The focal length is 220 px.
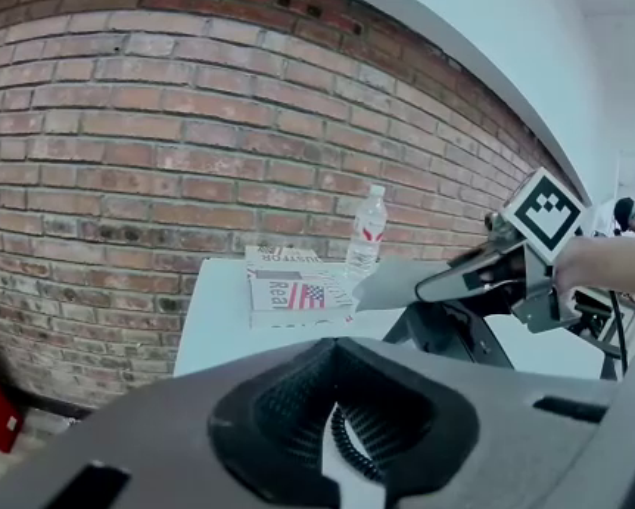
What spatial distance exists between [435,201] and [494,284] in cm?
56.7

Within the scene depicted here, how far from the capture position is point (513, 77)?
434 mm

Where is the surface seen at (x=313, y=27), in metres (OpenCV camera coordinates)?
(-0.019, -0.528, 0.368)

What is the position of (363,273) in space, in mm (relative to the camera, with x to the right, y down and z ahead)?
(108, 47, 521)

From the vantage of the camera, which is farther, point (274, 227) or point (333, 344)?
point (274, 227)

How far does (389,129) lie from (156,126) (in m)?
0.565

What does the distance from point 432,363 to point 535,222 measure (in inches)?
7.27

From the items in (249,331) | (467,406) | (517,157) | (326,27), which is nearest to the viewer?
(467,406)

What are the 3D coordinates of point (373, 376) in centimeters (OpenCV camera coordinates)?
(2.1, 4.7, 7.9)

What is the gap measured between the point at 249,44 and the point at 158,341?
0.776m

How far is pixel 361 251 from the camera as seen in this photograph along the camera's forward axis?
1.626 feet

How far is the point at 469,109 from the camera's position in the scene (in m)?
0.587

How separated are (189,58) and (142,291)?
544mm

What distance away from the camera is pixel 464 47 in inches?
15.22

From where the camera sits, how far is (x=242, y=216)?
497 millimetres

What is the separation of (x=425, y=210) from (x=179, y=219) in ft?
2.300

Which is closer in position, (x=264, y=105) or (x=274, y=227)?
(x=264, y=105)

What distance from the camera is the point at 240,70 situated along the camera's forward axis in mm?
371

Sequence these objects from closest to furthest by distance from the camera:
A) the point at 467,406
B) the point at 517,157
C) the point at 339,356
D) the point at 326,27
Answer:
the point at 467,406, the point at 339,356, the point at 326,27, the point at 517,157

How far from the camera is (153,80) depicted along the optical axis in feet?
1.057

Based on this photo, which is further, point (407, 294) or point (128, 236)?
point (128, 236)

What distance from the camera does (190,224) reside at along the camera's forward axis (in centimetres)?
46.5

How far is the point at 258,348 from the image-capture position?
11.23 inches
